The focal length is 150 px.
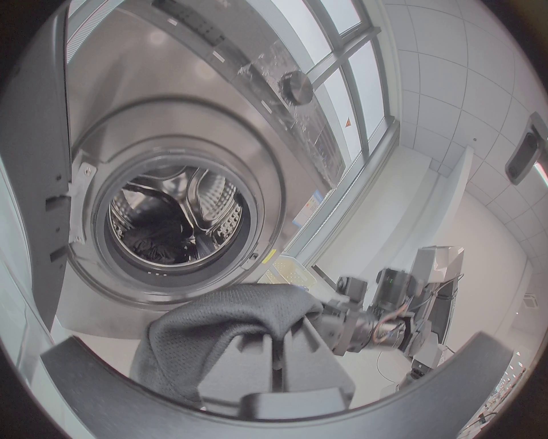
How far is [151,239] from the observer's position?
1.331ft

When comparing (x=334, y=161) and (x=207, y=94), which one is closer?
(x=207, y=94)

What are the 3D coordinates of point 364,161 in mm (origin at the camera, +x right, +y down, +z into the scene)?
(1376, -870, 1948)

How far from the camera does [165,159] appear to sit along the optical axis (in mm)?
161

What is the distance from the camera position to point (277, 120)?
211 mm

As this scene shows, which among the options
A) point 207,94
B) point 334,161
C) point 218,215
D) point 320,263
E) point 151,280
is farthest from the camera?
point 320,263

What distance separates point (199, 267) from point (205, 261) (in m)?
0.023

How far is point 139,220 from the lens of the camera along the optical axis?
1.345 ft

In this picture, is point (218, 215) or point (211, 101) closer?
point (211, 101)

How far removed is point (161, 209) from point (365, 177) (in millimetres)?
2413

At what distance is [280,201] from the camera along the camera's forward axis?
337mm

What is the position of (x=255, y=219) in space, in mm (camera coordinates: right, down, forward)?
(-41, 0, 315)

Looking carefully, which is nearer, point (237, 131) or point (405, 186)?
point (237, 131)

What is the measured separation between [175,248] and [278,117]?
0.496m

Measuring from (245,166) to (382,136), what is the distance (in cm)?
269.5

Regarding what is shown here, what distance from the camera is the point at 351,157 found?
191.4cm

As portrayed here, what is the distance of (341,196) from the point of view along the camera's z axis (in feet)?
6.722

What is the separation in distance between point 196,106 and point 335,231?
7.604 ft

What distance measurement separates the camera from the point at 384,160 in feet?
6.572

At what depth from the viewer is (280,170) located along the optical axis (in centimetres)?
27.9

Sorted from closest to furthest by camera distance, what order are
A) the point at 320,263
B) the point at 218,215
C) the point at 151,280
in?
the point at 151,280
the point at 218,215
the point at 320,263

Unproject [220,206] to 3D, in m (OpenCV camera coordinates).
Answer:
(-0.219, -0.054, 0.589)

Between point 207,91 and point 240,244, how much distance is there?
0.313 metres
